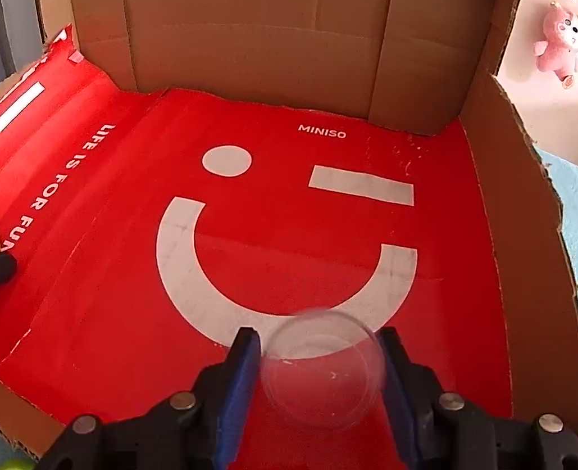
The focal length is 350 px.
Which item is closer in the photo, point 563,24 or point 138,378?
point 138,378

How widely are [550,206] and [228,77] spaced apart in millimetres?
243

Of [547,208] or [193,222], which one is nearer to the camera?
[547,208]

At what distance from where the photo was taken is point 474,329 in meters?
0.126

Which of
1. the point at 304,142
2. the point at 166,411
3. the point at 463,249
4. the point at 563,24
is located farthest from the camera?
the point at 563,24

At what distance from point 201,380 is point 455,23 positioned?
0.239m

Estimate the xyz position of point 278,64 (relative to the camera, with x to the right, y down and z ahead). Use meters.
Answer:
(-0.010, -0.129, 0.237)

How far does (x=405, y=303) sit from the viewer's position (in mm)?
152

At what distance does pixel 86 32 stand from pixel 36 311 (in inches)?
10.04

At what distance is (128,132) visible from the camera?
0.235 meters

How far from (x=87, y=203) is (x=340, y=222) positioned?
0.152 meters

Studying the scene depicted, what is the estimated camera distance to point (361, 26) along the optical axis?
19.9cm

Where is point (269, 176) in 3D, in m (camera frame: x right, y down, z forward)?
(-0.012, -0.036, 0.210)

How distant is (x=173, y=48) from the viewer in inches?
9.61

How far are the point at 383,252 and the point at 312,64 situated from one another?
0.150m

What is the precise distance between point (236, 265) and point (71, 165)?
0.525ft

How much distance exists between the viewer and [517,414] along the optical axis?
84 millimetres

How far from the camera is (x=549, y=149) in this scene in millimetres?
930

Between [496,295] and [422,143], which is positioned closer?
[496,295]

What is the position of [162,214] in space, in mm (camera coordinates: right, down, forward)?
(-70, -12, 182)

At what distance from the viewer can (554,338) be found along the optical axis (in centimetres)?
7.8

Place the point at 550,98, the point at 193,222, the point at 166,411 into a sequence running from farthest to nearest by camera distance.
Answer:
the point at 550,98
the point at 193,222
the point at 166,411

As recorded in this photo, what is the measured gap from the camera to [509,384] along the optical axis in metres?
0.096
